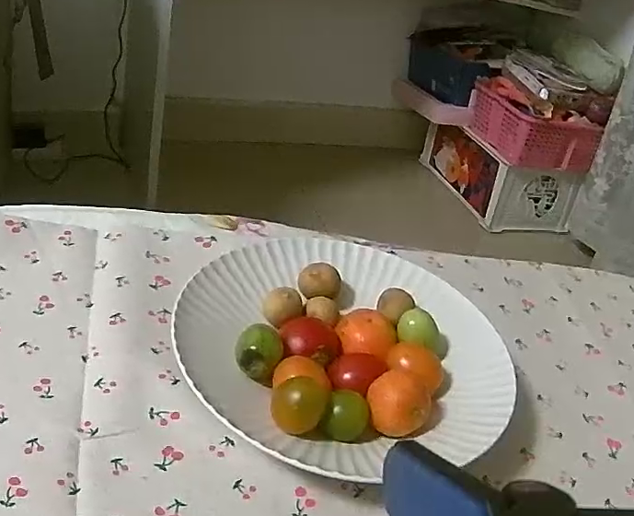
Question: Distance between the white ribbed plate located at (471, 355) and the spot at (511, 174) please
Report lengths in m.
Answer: 1.0 meters

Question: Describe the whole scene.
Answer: A white ribbed plate holding small round fruits in red, orange, green and tan sits on a table covered with a cherry-patterned cloth. Behind the table, a pink basket and other storage containers full of assorted items are stacked near the wall. A dark cable hangs down at the left.

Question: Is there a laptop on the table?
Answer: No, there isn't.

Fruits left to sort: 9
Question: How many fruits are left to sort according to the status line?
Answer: There are 9 fruits left to sort.

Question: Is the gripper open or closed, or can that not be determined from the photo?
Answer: It can't be determined.

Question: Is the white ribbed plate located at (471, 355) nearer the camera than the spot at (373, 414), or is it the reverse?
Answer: the spot at (373, 414)

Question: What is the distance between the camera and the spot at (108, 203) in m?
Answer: 1.2 meters

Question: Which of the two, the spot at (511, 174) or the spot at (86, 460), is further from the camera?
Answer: the spot at (511, 174)

